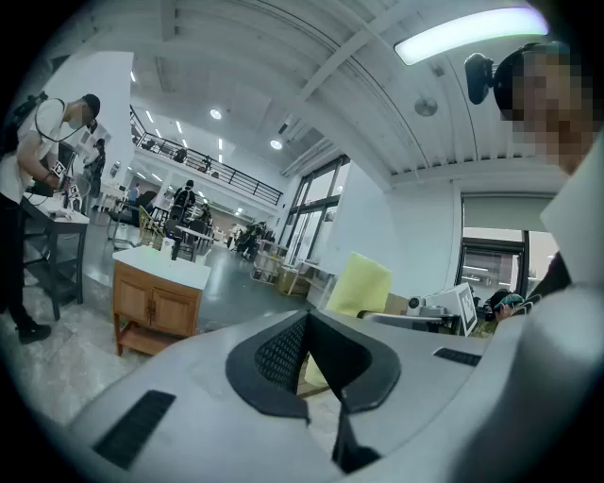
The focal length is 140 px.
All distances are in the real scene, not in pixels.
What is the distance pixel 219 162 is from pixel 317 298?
243.09 inches

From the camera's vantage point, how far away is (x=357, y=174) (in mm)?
2996

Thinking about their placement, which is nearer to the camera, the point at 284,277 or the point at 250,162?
the point at 284,277

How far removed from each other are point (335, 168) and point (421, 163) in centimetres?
305.1

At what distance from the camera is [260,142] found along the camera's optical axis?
5200 millimetres

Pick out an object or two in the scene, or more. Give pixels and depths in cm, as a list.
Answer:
- cloth [360,282]: 12.7 cm

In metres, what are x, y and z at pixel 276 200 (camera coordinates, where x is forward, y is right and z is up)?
(6.342, -1.254, 1.849)

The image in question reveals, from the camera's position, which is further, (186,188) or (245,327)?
(186,188)

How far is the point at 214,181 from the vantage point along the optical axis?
4.949 meters

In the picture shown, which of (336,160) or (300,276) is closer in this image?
(300,276)

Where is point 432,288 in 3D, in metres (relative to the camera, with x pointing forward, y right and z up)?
(1.263, 1.466, -0.544)

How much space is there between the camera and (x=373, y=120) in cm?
132.1

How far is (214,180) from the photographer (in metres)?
4.940

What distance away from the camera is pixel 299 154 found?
543.7cm

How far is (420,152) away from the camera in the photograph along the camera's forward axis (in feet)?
4.531

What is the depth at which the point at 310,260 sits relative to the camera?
3587mm

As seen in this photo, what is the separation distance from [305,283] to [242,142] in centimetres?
562.0

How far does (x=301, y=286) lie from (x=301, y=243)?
1.914m
